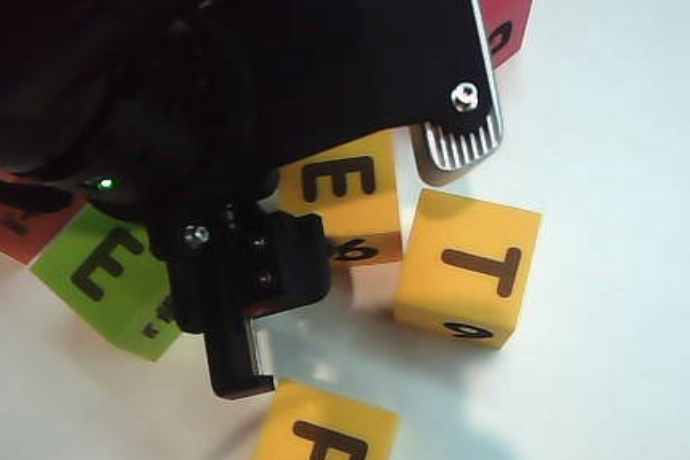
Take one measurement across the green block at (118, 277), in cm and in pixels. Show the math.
True span ≈ 6.5 cm
Edges: (63, 228), (177, 330)
Apparent span = √((177 - 63)² + (330 - 228)²) = 153 px
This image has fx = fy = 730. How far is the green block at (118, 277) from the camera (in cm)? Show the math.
Depth = focal length · true span / apparent span = 730 · 6.5 / 153 = 31.0 cm
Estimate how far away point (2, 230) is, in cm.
33.0
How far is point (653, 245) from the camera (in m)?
0.34
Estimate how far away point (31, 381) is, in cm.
35.1
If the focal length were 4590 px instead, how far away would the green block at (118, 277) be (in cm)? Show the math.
Depth = focal length · true span / apparent span = 4590 · 6.5 / 153 = 195.0 cm
